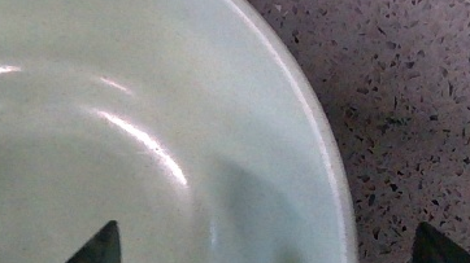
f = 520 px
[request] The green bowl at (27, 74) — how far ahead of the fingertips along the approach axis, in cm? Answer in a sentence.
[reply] In the gripper's forward direction, the gap from the tips to the green bowl at (27, 74) measures 4.4 cm.
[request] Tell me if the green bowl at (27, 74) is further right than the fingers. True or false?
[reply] False.
